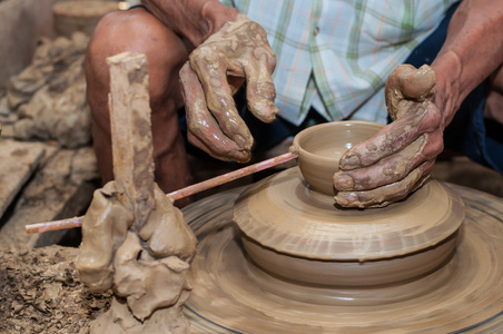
lens-to-surface at x=411, y=128 distance: 119.2 centimetres
depth to the wooden tool located at x=176, y=193: 115.9 centimetres
nearer of the surface at x=470, y=283 and the surface at x=130, y=138: the surface at x=130, y=138
the surface at x=410, y=228 distance from lens: 115.8 centimetres
measured distance the surface at x=130, y=138 to the surface at x=410, y=228: 35.5 centimetres
the wooden tool located at x=176, y=193 distance from the surface at x=470, y=283: 36.7 centimetres
